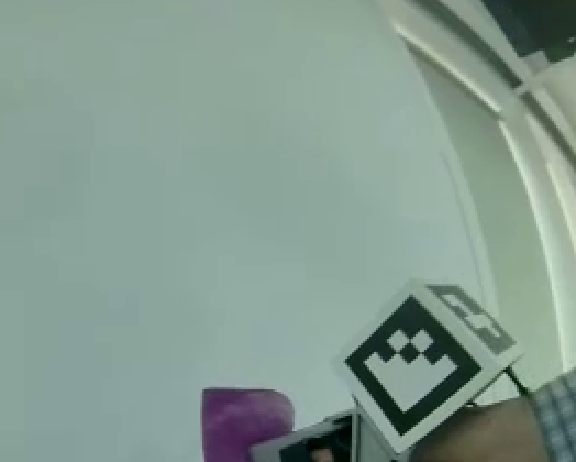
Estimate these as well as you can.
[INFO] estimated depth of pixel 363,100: 33.4 inches
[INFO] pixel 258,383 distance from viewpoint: 15.4 inches
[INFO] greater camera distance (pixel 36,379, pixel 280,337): pixel 280,337
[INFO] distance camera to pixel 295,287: 19.2 inches
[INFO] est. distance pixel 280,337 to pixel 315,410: 4.5 inches
